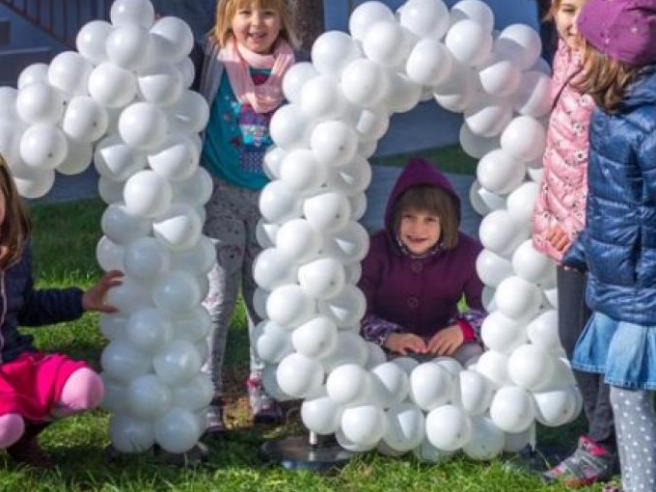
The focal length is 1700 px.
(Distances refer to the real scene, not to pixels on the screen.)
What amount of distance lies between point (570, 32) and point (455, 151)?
7288mm

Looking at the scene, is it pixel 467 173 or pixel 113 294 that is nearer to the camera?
pixel 113 294

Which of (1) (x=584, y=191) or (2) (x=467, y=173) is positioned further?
(2) (x=467, y=173)

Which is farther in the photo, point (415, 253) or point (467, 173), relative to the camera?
point (467, 173)

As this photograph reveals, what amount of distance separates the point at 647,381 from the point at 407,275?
134cm

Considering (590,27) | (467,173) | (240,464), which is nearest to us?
(590,27)

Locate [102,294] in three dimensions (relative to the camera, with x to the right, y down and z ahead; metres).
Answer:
(-0.71, 0.15, 5.38)

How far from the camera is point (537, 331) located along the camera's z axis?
18.1 feet

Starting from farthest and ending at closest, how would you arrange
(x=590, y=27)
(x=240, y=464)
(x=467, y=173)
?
(x=467, y=173) > (x=240, y=464) > (x=590, y=27)

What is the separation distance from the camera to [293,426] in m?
6.03

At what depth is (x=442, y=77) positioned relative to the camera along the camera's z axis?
536 cm

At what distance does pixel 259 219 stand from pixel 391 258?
1.59ft

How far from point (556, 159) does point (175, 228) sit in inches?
47.9

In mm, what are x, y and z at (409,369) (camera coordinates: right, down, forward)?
(267, 407, 5587)

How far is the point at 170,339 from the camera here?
17.8 ft

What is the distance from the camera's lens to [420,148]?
12.9 metres

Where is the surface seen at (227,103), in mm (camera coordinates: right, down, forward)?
(-340, -480, 5749)

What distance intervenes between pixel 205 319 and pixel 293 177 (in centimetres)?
57

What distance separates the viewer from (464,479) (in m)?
5.37

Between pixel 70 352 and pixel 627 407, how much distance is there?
110 inches

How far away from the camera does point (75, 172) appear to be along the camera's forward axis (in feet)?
17.8

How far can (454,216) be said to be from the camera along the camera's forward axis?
5.91 m

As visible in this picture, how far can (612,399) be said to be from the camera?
4.89 m
